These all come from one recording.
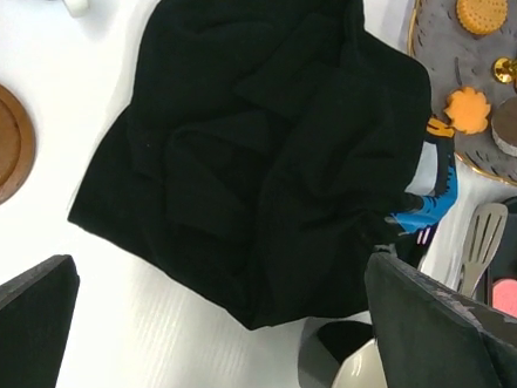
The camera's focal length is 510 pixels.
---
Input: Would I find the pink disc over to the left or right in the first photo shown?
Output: right
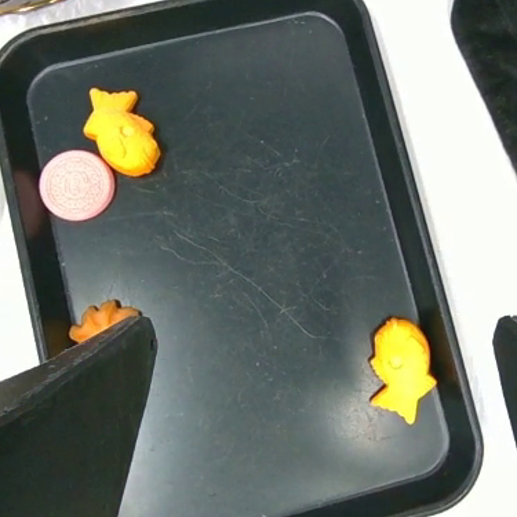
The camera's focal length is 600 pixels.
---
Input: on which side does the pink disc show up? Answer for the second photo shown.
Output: left
